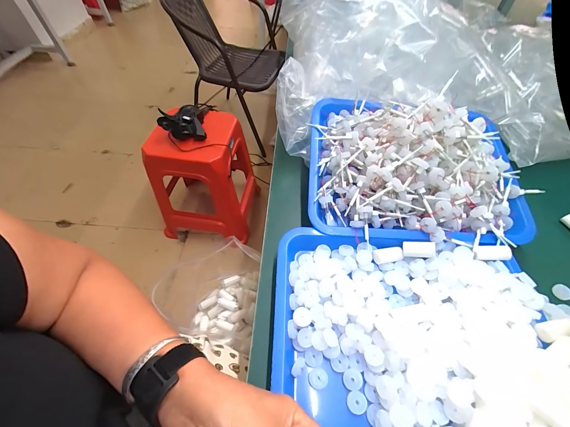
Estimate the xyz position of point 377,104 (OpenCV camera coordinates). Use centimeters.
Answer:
(16.5, -19.6, 47.2)

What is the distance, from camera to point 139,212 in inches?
51.52

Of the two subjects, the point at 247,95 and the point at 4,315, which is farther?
the point at 247,95

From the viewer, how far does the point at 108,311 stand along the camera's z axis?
25.4cm

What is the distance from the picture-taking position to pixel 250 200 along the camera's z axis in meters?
1.29

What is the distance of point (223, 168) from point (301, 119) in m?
0.55

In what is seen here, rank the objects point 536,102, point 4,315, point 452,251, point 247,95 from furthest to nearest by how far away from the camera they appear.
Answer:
point 247,95
point 536,102
point 452,251
point 4,315

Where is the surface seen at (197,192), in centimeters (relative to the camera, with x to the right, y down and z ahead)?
(-47.2, -11.6, 141.8)

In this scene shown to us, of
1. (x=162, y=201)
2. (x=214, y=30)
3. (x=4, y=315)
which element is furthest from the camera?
(x=214, y=30)

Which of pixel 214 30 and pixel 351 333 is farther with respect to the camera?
pixel 214 30

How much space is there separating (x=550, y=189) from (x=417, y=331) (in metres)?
0.41

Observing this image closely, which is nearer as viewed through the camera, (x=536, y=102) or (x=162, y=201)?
(x=536, y=102)

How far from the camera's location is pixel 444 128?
14.61 inches

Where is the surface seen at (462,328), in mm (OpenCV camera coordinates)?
(206, 134, 305)

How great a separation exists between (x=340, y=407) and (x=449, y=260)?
0.23 metres

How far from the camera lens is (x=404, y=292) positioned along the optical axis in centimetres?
35.2

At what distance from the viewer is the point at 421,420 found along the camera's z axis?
0.858 feet

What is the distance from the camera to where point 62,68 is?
2094 millimetres

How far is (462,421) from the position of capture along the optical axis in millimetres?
258

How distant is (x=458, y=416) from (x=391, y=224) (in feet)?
0.76

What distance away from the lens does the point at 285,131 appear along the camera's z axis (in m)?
0.47

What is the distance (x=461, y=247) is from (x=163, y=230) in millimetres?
1221

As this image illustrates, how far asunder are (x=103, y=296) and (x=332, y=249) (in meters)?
0.28
